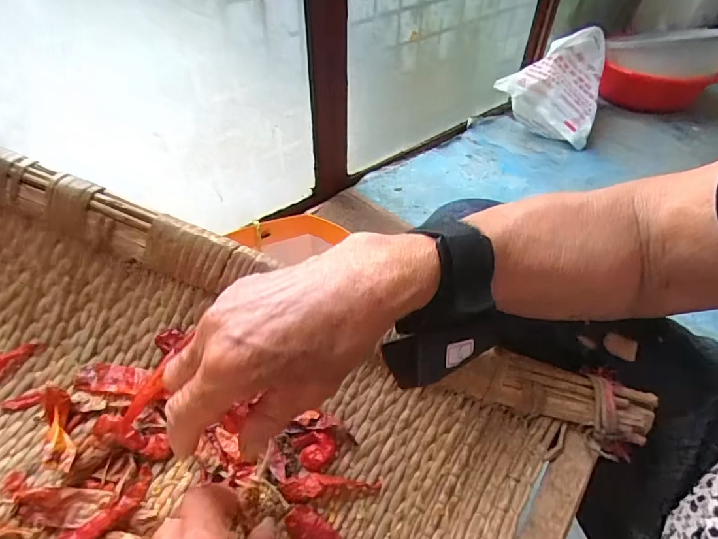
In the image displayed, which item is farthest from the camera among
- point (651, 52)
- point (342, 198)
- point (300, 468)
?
point (651, 52)

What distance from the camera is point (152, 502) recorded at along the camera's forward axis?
29.3 cm

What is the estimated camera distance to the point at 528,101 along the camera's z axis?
132.8 centimetres

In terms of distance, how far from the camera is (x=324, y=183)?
4.006 ft

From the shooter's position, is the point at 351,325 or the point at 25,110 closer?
the point at 351,325

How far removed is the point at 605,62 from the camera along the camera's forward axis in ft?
4.470

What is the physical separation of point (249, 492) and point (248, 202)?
85.7cm

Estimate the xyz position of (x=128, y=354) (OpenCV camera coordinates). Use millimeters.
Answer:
(-179, 66, 355)

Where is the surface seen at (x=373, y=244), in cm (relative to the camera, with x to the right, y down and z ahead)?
(0.8, -1.3, 24.5)

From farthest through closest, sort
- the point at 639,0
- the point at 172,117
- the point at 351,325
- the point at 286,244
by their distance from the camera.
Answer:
the point at 639,0 → the point at 172,117 → the point at 286,244 → the point at 351,325

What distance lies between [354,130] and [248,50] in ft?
2.375

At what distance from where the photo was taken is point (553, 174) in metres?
1.304

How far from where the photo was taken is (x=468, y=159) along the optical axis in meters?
1.346

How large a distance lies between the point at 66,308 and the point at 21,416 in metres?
0.084

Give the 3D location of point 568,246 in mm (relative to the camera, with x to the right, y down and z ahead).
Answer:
(121, -13, 265)

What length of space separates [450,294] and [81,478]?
10.29 inches

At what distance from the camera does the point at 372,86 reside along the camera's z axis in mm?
1365

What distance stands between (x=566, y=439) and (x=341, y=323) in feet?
0.615

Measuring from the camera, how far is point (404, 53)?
1.230 metres

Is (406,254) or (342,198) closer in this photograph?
(406,254)

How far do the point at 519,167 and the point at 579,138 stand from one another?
190mm

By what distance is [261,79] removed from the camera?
0.956 meters
